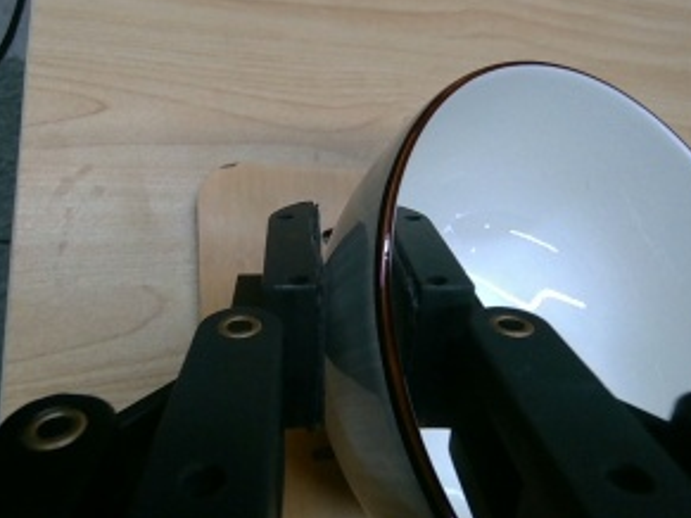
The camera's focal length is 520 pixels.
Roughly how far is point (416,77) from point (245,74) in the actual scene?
6.7 centimeters
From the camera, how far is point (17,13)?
82.5 centimeters
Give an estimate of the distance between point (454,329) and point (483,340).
0.9 centimeters
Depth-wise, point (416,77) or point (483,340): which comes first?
point (483,340)
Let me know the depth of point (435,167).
15.9 centimeters
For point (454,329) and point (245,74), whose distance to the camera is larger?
point (245,74)
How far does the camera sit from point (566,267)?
18.0 centimeters
